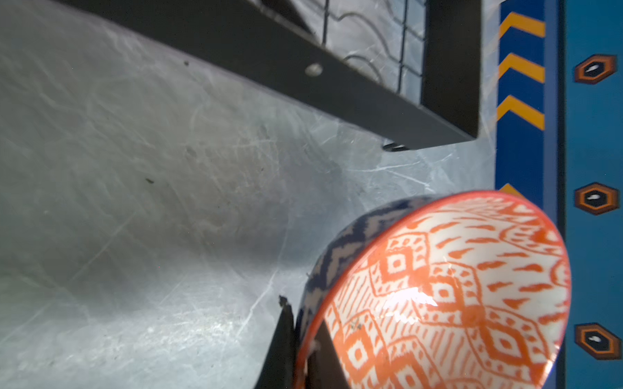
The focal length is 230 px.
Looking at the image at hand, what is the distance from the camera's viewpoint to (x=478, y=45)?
19.9 centimetres

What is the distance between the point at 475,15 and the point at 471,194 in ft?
0.681

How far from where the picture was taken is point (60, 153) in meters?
0.103

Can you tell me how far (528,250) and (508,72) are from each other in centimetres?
54.7

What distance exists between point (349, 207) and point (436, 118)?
3.73 inches

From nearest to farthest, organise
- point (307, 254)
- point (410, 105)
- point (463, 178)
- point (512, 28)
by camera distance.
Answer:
point (410, 105) < point (307, 254) < point (463, 178) < point (512, 28)

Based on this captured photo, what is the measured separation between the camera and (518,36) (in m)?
0.471

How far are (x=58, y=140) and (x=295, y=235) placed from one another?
14.0cm

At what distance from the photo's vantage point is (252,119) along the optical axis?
0.156m

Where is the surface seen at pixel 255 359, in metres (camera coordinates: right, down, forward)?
(-0.039, 0.106, 0.163)

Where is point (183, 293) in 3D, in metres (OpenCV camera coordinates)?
(-0.075, 0.054, 0.135)

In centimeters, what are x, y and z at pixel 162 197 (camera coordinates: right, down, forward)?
(-8.4, 0.2, 12.7)

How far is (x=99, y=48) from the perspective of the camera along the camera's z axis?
109 millimetres

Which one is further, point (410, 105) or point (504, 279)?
point (410, 105)

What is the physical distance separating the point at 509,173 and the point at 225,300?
0.549m

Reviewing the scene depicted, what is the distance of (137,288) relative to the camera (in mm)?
122

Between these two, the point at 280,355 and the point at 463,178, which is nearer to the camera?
the point at 280,355

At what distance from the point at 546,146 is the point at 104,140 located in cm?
61.0

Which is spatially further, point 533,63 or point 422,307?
point 533,63

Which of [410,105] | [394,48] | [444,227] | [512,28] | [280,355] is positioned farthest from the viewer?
[512,28]

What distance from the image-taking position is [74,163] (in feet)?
0.347

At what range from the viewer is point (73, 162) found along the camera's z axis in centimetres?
10.5

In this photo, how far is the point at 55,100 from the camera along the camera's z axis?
0.101 m
